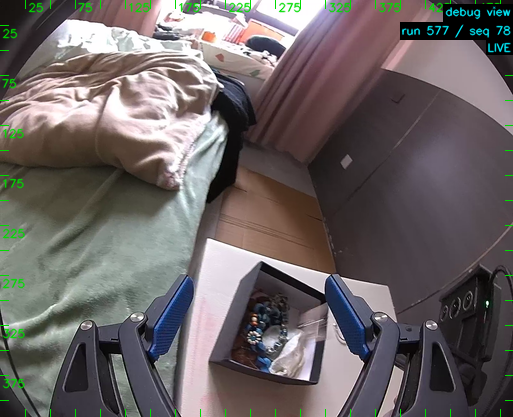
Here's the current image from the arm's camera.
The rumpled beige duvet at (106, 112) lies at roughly 20 cm from the camera.
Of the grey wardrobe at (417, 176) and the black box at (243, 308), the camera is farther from the grey wardrobe.
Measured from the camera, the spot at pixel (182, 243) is 25 cm away.
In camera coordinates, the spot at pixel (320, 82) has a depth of 109 cm.
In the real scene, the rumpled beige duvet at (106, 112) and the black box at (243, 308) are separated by 33 cm, point to point.
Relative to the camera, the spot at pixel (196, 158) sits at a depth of 38 cm.
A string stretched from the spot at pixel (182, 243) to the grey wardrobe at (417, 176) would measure 98 cm.
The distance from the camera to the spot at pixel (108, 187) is 22 cm.
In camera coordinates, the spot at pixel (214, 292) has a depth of 23 cm.
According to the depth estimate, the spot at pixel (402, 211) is 74 cm from the camera.
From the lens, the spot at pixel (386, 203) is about 83 cm away.
